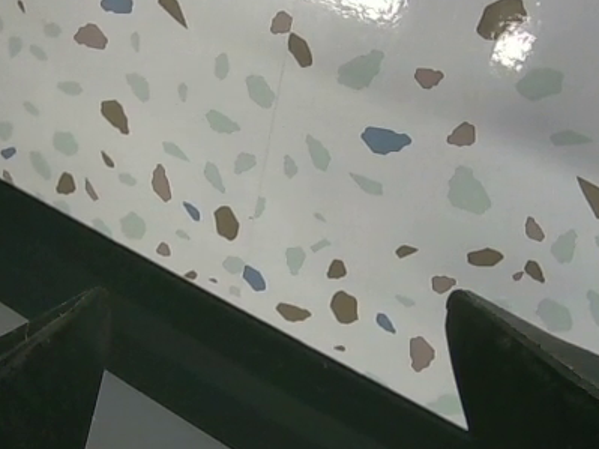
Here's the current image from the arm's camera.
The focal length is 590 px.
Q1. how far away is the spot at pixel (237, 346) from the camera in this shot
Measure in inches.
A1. 12.8

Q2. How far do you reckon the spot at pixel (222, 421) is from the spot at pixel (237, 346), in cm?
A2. 6.7

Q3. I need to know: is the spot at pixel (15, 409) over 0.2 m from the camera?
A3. no

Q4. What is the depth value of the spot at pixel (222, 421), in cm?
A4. 36.2

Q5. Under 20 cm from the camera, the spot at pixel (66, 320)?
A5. yes

